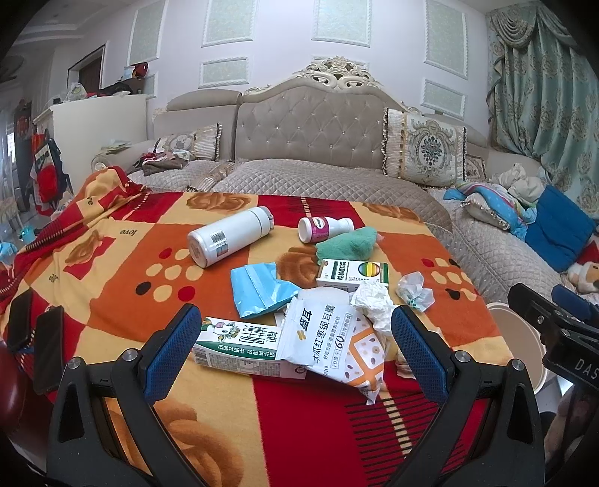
Give me the range from the camera to the spot at column 181, row 148. Give it in centimetres.
Answer:
152.7
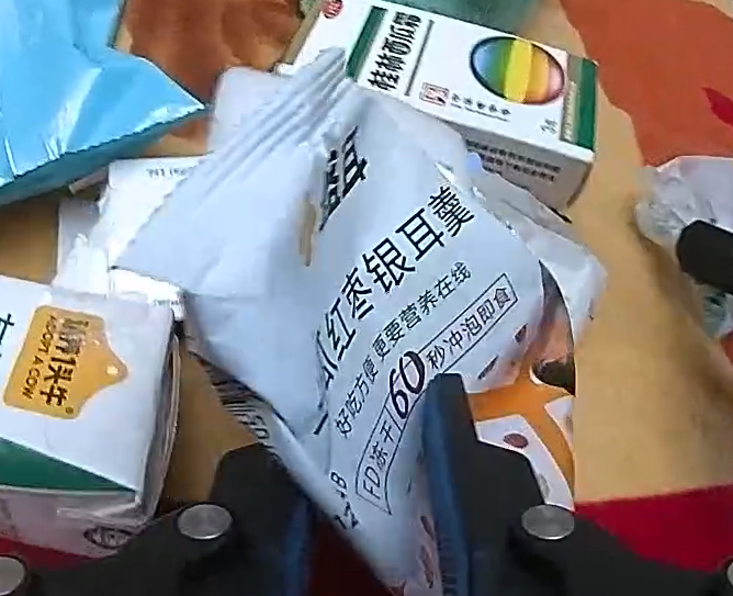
Give me the range from the camera to the spot at column 85, row 66. Give it in centimetres.
Answer:
17.4
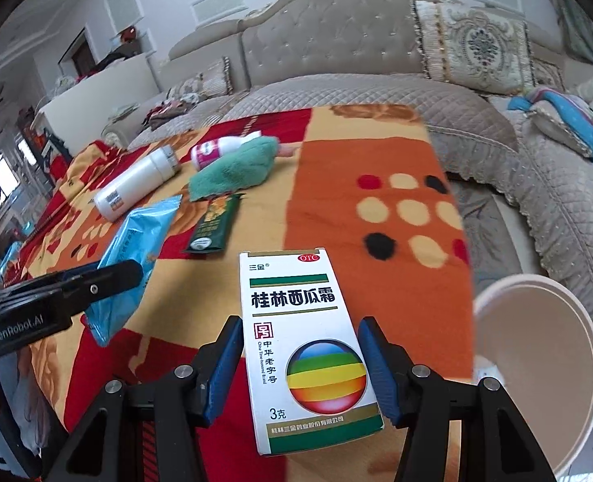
Give me the range from the camera to the spot at column 171, row 264. Give it in centimetres.
Answer:
25.1
